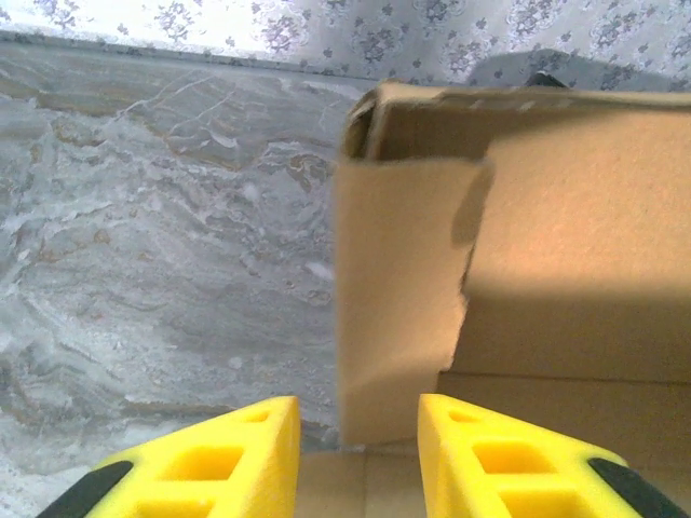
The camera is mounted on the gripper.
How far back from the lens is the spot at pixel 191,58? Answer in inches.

19.6 in

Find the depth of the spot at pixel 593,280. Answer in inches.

6.3 in

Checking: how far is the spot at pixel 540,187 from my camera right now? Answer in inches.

5.3 in

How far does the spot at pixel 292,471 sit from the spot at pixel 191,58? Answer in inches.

20.8 in

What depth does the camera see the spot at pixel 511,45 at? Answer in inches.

20.7 in

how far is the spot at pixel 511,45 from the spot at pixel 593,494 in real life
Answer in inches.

23.0 in

